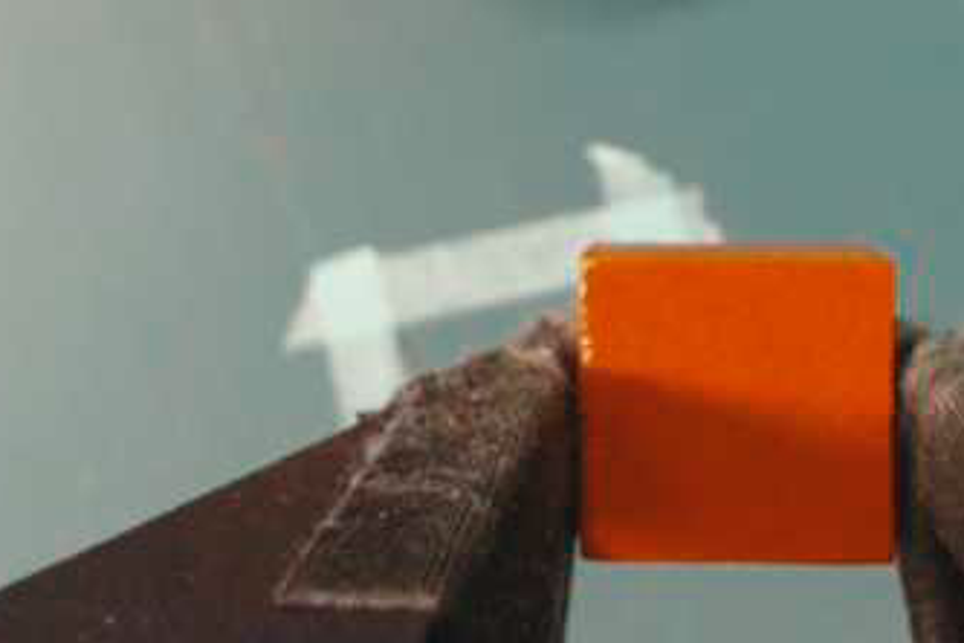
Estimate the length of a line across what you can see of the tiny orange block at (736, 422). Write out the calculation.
Actual size ≈ 2.2 cm
Opposite edges: (736, 247), (736, 560)
Apparent size = 560 − 247 = 313 px
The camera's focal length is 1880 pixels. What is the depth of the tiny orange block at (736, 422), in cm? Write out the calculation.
Distance from the camera = focal length × actual size / apparent size = 1880 × 2.2 / 313 = 13.2 cm
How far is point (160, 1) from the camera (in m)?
0.278
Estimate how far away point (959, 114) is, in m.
0.275
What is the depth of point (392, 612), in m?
0.085
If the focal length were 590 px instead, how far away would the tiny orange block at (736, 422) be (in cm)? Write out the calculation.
Distance from the camera = focal length × actual size / apparent size = 590 × 2.2 / 313 = 4.1 cm
